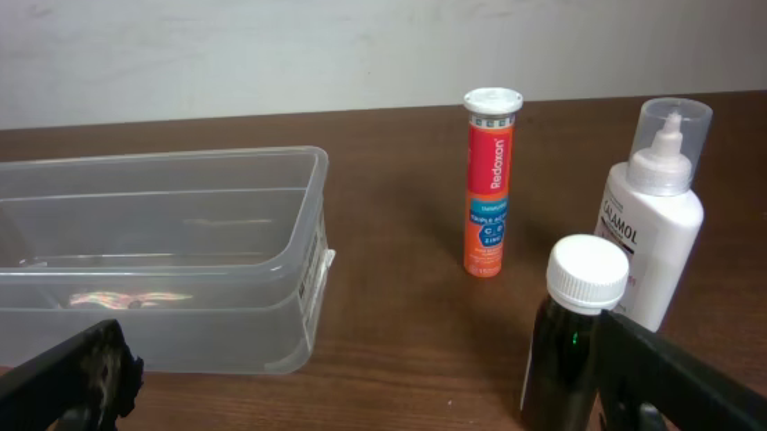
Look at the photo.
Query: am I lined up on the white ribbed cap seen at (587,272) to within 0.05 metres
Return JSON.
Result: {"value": false}
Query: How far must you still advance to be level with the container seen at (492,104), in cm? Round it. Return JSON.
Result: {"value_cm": 19}
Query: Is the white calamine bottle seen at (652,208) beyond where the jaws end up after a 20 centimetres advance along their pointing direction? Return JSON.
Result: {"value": false}
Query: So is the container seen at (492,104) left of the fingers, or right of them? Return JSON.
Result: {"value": "right"}
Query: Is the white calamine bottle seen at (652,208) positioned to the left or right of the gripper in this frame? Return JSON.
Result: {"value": "right"}
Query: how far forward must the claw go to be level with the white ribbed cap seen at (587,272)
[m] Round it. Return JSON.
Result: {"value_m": 0.08}
